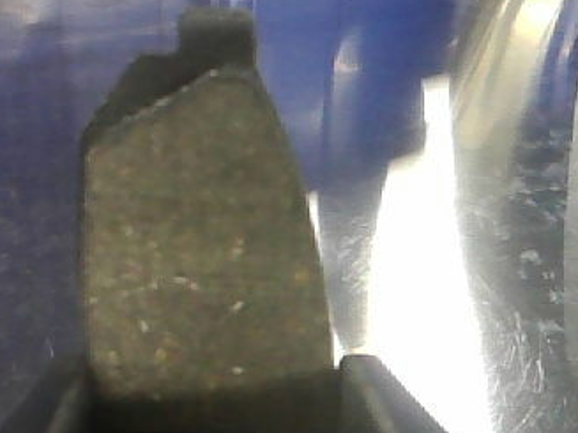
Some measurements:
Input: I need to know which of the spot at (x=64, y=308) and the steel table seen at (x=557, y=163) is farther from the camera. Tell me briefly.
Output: The steel table seen at (x=557, y=163), it's more distant.
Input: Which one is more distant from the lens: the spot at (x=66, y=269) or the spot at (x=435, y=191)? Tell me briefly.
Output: The spot at (x=435, y=191), I'd say.
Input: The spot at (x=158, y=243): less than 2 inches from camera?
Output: no
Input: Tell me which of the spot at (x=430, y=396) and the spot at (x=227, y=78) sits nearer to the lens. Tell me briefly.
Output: The spot at (x=227, y=78).
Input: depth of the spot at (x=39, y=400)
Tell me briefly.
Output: It's roughly 4 inches from the lens.
